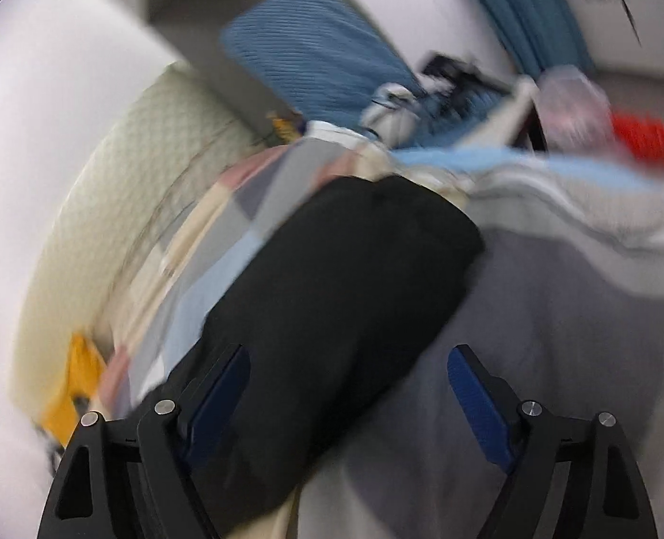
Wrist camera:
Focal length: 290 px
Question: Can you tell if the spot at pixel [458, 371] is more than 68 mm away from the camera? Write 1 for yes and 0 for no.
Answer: 1

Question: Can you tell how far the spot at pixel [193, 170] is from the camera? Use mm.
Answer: About 869 mm

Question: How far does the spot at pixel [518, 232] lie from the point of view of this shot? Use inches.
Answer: About 5.7 in

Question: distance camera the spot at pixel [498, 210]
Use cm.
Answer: About 16.4 cm

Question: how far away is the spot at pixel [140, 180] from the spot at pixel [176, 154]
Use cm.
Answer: About 14.9 cm

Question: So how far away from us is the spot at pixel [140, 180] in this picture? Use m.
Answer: About 0.794 m

